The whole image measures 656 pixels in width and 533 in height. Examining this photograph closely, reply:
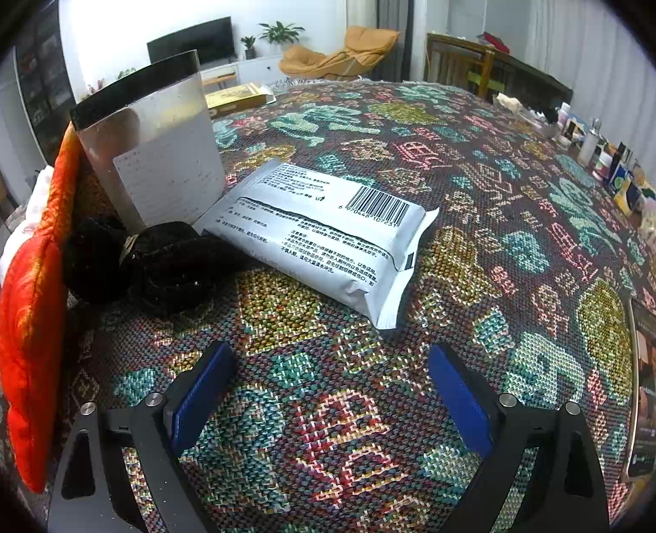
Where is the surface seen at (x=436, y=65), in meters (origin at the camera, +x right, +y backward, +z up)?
(0.905, -1.573, 1.685)

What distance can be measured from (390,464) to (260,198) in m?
0.151

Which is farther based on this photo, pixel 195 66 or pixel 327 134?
pixel 327 134

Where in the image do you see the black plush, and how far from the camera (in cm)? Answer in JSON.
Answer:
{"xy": [160, 263], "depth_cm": 11.2}

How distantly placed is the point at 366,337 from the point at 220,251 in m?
0.086

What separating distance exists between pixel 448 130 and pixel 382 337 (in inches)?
11.60

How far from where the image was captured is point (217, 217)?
140mm

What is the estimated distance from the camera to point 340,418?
9.6cm

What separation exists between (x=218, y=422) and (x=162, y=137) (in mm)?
140

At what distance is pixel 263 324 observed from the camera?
124 mm

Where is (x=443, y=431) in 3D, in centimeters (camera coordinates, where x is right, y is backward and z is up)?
(5.0, -8.9, -7.0)

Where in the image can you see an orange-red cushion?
(29, 331)

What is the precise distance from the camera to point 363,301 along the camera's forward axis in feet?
0.384

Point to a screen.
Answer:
(648, 395)

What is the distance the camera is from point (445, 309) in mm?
124

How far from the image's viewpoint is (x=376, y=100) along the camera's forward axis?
0.356 meters

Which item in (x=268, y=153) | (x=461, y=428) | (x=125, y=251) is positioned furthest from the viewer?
(x=268, y=153)

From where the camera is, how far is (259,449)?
0.285 ft

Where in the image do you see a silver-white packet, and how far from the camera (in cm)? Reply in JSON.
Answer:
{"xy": [330, 229], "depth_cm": 13.0}

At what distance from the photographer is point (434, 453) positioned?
0.083m

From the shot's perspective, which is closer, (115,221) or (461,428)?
(461,428)
